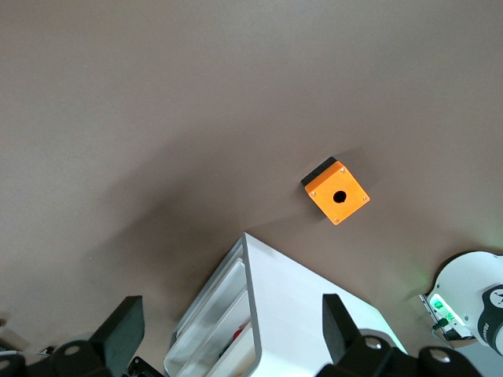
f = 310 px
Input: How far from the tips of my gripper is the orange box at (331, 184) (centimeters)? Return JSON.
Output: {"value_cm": 34.8}
